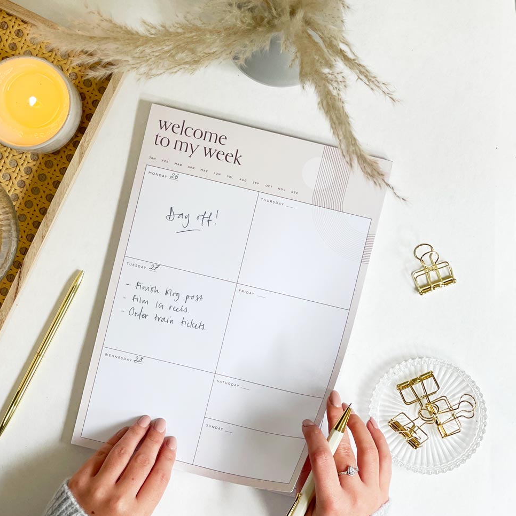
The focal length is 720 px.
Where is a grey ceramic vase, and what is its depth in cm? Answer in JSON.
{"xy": [273, 56], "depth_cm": 50.9}
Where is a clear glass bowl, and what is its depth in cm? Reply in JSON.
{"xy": [435, 443], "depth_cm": 58.8}
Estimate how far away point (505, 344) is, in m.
0.592
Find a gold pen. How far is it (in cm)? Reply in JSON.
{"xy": [40, 353], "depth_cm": 58.0}
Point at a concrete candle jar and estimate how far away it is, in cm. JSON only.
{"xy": [29, 105], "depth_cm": 53.6}
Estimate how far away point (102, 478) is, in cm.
57.5
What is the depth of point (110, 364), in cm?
58.6
